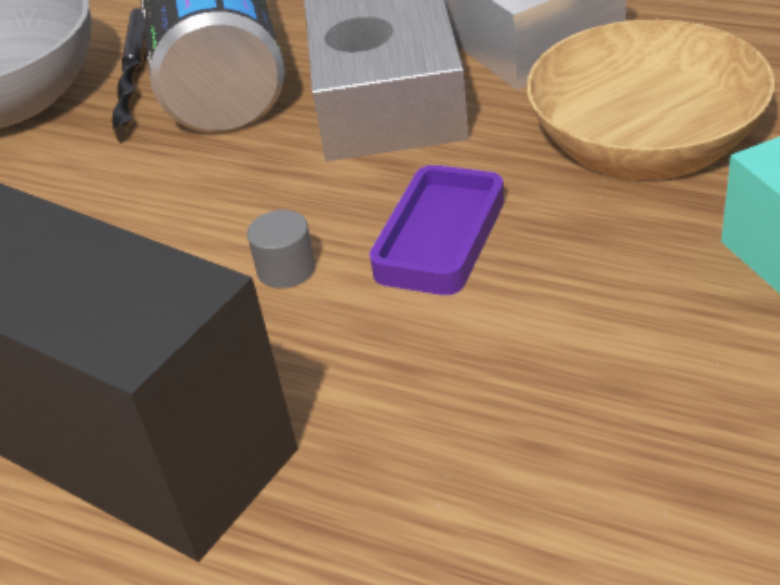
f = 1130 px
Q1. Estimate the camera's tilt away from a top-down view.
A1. 49°.

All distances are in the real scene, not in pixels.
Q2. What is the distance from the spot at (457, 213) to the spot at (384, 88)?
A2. 2.9 inches.

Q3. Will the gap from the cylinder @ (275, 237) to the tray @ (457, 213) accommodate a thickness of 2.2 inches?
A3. No.

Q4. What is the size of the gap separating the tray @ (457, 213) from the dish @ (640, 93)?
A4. 1.2 inches.

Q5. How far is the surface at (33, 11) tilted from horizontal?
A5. 62°.

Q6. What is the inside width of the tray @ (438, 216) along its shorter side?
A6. 1.3 inches.

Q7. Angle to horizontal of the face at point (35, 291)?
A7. 0°.

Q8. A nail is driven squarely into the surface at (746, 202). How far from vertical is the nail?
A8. 90°.

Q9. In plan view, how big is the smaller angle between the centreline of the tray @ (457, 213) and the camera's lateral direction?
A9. 69°.

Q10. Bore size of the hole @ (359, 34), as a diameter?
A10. 1.4 inches.

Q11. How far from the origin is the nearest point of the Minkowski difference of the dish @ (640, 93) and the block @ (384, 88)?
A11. 1.1 inches.

